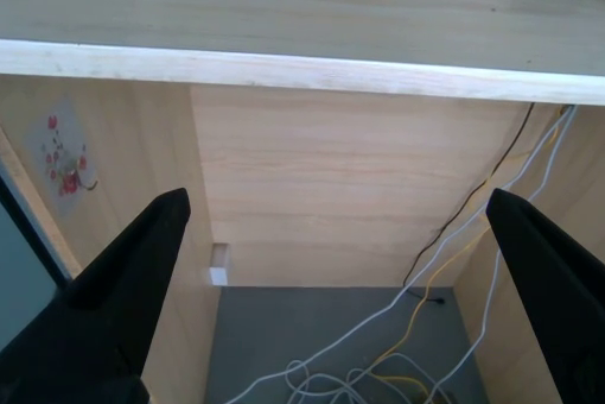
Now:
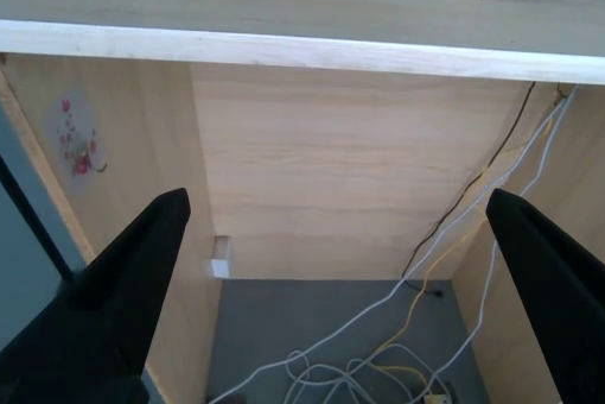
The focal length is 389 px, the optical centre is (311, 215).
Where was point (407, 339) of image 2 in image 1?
[408, 348]
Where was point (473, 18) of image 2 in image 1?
[487, 34]
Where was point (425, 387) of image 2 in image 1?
[427, 398]
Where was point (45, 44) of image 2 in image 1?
[23, 64]
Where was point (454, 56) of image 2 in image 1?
[468, 76]
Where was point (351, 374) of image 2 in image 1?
[352, 385]
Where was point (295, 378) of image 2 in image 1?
[295, 388]
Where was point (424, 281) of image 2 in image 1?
[426, 289]
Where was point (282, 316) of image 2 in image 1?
[282, 325]
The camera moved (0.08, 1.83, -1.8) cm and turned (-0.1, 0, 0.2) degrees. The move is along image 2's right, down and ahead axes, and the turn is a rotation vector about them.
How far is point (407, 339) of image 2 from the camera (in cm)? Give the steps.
Same point in image 1: (408, 348)
Lens distortion: small
With the camera's turn undone = (408, 348) rotated by (0.1, 0, -0.2) degrees = (408, 347)
Disparity in y = 347 − 339 = 8 px, too small to triangulate
Depth by eye ≈ 117.3 cm
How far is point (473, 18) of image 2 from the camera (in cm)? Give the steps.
Same point in image 1: (487, 34)
Lens distortion: small
With the camera's turn undone = (487, 34) rotated by (0.1, 0, -0.2) degrees = (487, 33)
Disparity in y = 33 − 18 = 15 px
Pixels from centre = 33 − 215 = -182 px
Depth = (focal length × move down − pixels from centre × move ahead) / disparity = (389 × 1.83 − (-182) × (-1.8)) / 15 = (711.87 − 327.6) / 15 = 384.27 / 15 = 25.6 cm
